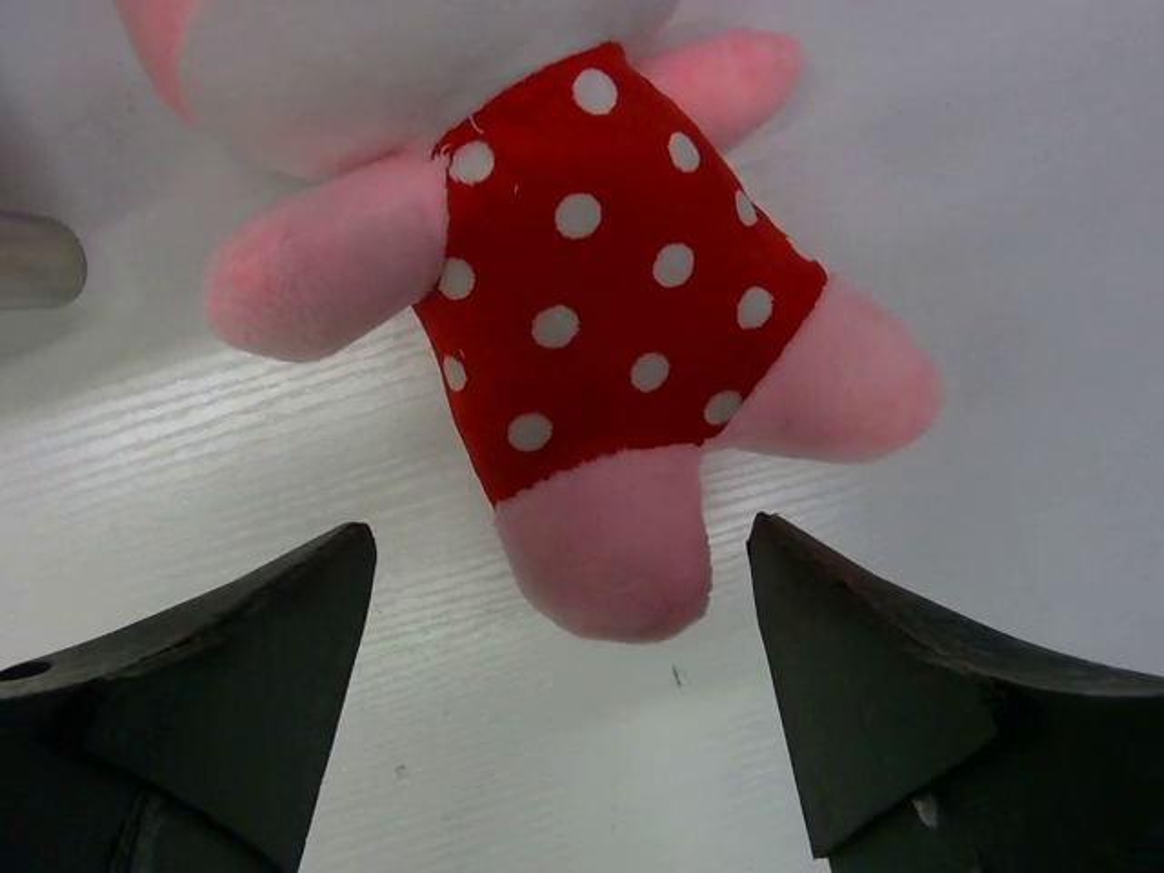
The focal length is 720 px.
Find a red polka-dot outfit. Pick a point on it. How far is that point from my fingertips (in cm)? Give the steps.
Where the fingertips would meet: pixel (560, 534), depth: about 14.9 cm
Red polka-dot outfit: pixel (615, 301), depth: about 12.9 cm
Forward = object depth - fingertip depth = 12.9 - 14.9 = -2.0 cm
Right of the fingertips: about 1.1 cm
Down from the fingertips: about -4.4 cm
Total distance = sqrt(forward^2 + right^2 + down^2) = sqrt((-2.0)^2 + 1.1^2 + (-4.4)^2) = 5.0 cm
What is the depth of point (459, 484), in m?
0.205
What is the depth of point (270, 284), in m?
0.112
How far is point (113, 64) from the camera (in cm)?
17.8
